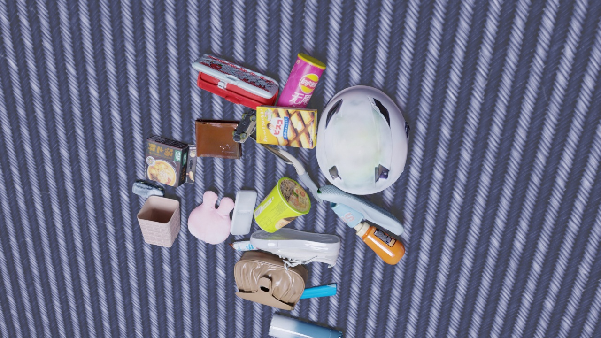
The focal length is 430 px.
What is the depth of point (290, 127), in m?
0.98
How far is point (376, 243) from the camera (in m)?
1.09
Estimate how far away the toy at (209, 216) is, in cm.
118.1
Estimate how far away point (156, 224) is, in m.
1.14
